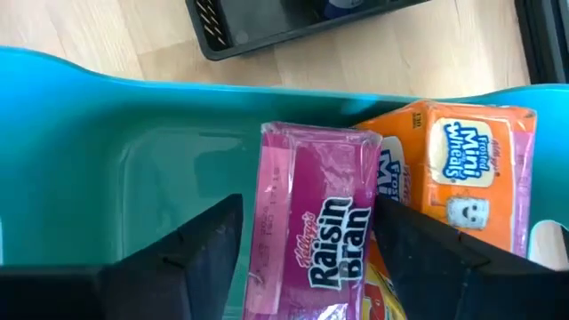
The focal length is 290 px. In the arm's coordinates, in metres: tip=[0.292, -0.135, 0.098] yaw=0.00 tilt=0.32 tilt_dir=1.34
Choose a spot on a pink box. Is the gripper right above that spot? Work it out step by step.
Pink box: at (310, 226)
Going straight down, the gripper lands at: (310, 208)
Error right in the picture ≈ -0.003 m
Error up in the picture ≈ -0.003 m
Picture right, in the arm's axes = (cos(yaw), sin(yaw)) = (cos(0.00), sin(0.00)) = (1.000, 0.000)
Picture up, in the arm's axes = (-sin(yaw), cos(yaw)) = (0.000, 1.000)
Move = error right * picture right + error up * picture up = -0.003 * (1.000, 0.000) + (-0.003) * (0.000, 1.000) = (-0.003, -0.003) m
Target = tip + move = (0.292, -0.135) + (-0.003, -0.003) = (0.289, -0.138) m
Distance to move = sqrt((-0.003)^2 + (-0.003)^2) = 0.004 m
Lined up (within 0.02 m)? 0.004 < 0.02, so yes
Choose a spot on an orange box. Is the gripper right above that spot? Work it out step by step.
Orange box: at (467, 173)
Going straight down, the gripper lands at: (310, 208)
Error right in the picture ≈ 0.048 m
Error up in the picture ≈ 0.015 m
Picture right, in the arm's axes = (cos(yaw), sin(yaw)) = (cos(0.00), sin(0.00)) = (1.000, 0.000)
Picture up, in the arm's axes = (-sin(yaw), cos(yaw)) = (0.000, 1.000)
Move = error right * picture right + error up * picture up = 0.048 * (1.000, 0.000) + 0.015 * (0.000, 1.000) = (0.048, 0.015) m
Target = tip + move = (0.292, -0.135) + (0.048, 0.015) = (0.340, -0.120) m
Distance to move = sqrt(0.048^2 + 0.015^2) = 0.050 m
Lined up (within 0.02 m)? 0.050 >= 0.02, so no
